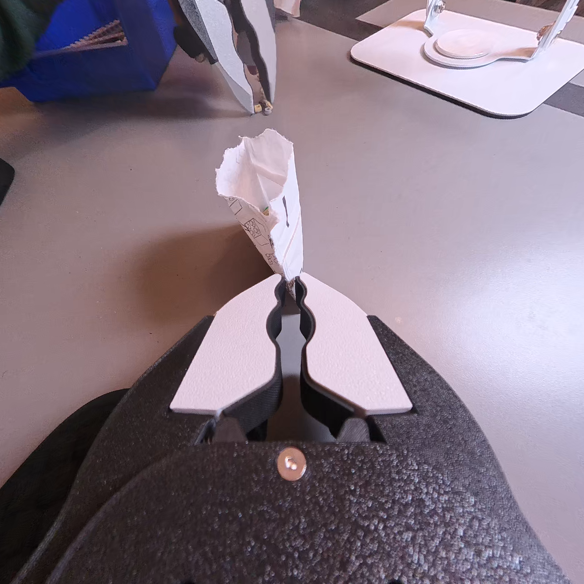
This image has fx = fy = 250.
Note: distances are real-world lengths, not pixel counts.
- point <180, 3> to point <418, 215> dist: 25.9 cm
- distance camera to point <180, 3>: 20.0 cm
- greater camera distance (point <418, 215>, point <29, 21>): point <29, 21>
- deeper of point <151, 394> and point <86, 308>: point <86, 308>
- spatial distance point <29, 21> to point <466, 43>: 46.1 cm
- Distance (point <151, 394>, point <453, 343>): 16.3 cm
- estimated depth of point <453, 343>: 15.2 cm
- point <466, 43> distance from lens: 28.0 cm
